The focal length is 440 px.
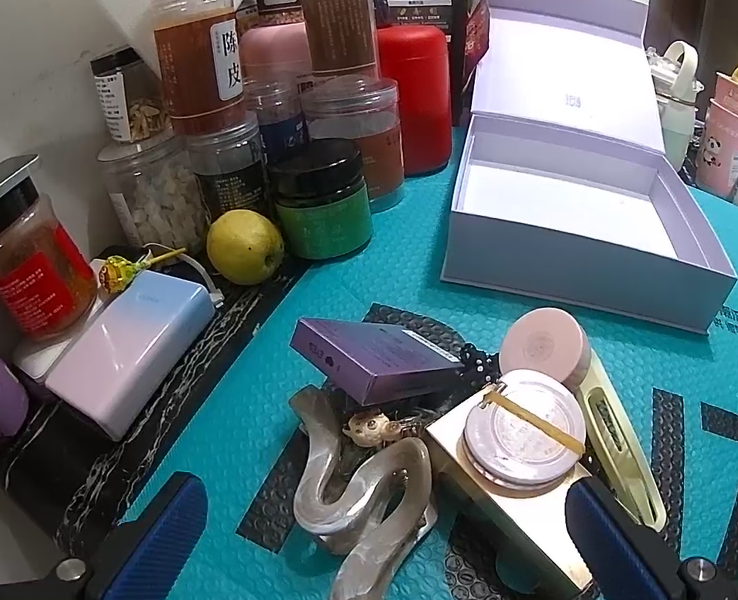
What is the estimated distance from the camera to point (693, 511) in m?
0.170

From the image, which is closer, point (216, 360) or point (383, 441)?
point (383, 441)

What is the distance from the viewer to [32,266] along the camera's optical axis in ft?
0.714

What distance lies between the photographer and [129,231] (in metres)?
0.328

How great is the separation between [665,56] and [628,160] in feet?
0.664

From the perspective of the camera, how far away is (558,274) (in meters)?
0.281

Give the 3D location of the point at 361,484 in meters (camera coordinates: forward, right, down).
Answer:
(0.167, -0.003, 0.075)

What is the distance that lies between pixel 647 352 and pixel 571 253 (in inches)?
3.49

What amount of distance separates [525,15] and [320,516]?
0.612m

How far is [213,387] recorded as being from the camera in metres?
0.255

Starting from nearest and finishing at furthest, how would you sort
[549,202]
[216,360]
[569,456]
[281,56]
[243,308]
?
[569,456] → [216,360] → [243,308] → [281,56] → [549,202]

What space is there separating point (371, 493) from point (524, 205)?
31.6 centimetres

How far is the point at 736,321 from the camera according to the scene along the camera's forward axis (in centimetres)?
27.6

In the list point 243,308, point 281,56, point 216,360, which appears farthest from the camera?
point 281,56

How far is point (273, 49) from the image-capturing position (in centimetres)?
34.3

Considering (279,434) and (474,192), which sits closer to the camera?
(279,434)

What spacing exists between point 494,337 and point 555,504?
13.3 cm

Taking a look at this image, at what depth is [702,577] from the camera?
50 millimetres

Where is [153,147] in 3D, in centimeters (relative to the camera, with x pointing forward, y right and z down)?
(29.3, -16.5, -12.2)

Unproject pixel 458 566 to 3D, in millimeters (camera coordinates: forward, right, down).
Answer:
(166, 40, 119)

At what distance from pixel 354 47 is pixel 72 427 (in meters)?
0.351

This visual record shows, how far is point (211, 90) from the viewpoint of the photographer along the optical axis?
0.269 meters

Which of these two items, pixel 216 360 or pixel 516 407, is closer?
pixel 516 407
